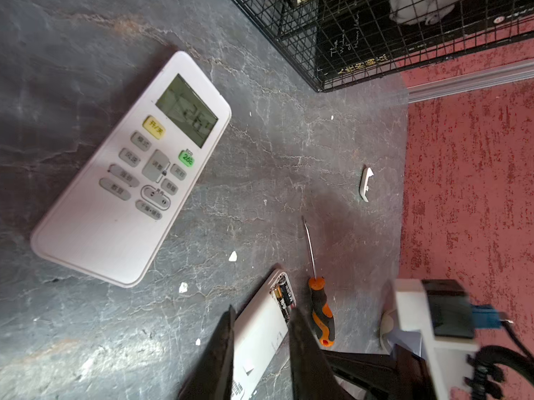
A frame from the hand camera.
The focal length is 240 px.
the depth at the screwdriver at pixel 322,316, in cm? 28.8 cm
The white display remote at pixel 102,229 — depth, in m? 0.120 m
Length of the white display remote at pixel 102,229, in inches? 5.1 in
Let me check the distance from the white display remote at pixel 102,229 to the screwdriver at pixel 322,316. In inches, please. 10.2 in
